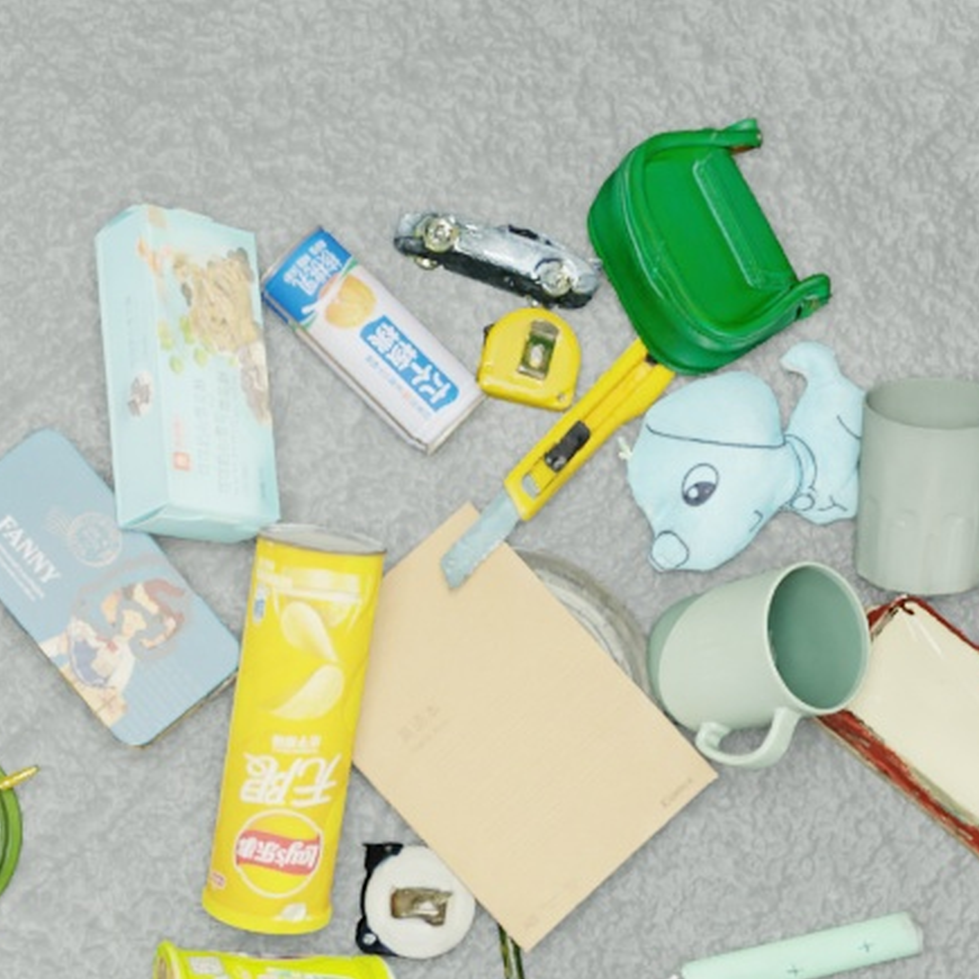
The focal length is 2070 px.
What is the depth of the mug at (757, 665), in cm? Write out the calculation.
Edge pixels: (647, 665), (868, 665)
True size across the line of sight ≈ 12.4 cm
Apparent size = 868 - 647 = 221 px
Depth = focal length · true size / apparent size = 2070 · 12.4 / 221 = 116.1 cm
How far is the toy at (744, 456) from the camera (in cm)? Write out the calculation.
Edge pixels: (627, 479), (865, 394)
True size across the line of sight ≈ 14.7 cm
Apparent size = √((865 - 627)² + (479 - 394)²) = 253 px
Depth = focal length · true size / apparent size = 2070 · 14.7 / 253 = 120.3 cm
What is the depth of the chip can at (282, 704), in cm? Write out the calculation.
Edge pixels: (324, 531), (262, 933)
True size across the line of sight ≈ 21.9 cm
Apparent size = √((324 - 262)² + (933 - 531)²) = 407 px
Depth = focal length · true size / apparent size = 2070 · 21.9 / 407 = 111.4 cm
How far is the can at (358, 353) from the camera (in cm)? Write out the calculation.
Edge pixels: (284, 257), (455, 429)
True size across the line of sight ≈ 13.7 cm
Apparent size = √((455 - 284)² + (429 - 257)²) = 243 px
Depth = focal length · true size / apparent size = 2070 · 13.7 / 243 = 116.7 cm
